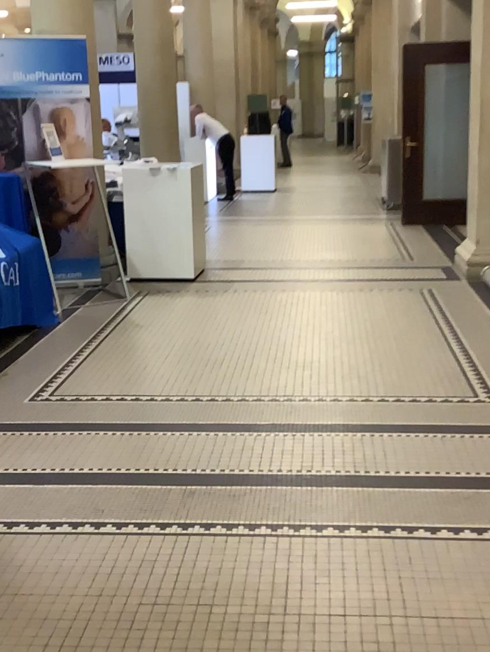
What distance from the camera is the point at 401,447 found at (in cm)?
388

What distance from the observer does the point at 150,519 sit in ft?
10.8

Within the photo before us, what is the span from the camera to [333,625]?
259 centimetres

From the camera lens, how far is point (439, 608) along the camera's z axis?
8.74 ft

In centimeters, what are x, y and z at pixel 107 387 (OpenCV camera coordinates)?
(-72, 32, 472)

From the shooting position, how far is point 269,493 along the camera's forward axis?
349 centimetres

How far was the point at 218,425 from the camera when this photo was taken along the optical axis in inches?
166

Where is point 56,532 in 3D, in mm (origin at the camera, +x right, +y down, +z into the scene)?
(-661, 722, 3208)

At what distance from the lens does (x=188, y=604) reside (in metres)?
2.73

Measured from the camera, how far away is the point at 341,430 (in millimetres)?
4091

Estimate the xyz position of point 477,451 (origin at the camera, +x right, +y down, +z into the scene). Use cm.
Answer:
(97, 52, 379)

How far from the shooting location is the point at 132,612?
269 centimetres
